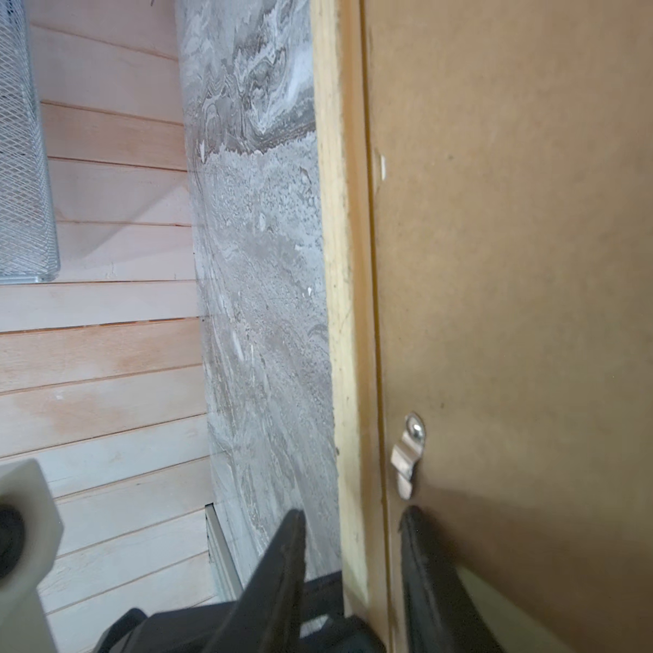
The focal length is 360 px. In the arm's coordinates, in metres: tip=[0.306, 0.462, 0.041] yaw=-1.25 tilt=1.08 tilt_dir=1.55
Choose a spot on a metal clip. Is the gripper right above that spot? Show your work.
Metal clip: pixel (408, 447)
Going straight down, the gripper lands at: (379, 515)
Offset right in the picture ≈ 0.006 m
Offset up in the picture ≈ 0.020 m
Picture right, in the arm's axes = (cos(yaw), sin(yaw)) = (cos(-1.25), sin(-1.25)) = (0.315, -0.949)
Picture up, in the arm's axes = (-sin(yaw), cos(yaw)) = (0.949, 0.315)
Move = offset right × picture right + offset up × picture up = 0.006 × (0.315, -0.949) + 0.020 × (0.949, 0.315) = (0.021, 0.001) m
New position = tip + move = (0.306, 0.462) + (0.021, 0.001) = (0.327, 0.463) m
Distance to move = √(0.021² + 0.001²) = 0.021 m
Lined up (within 0.02 m)? 0.021 ≥ 0.02, so no
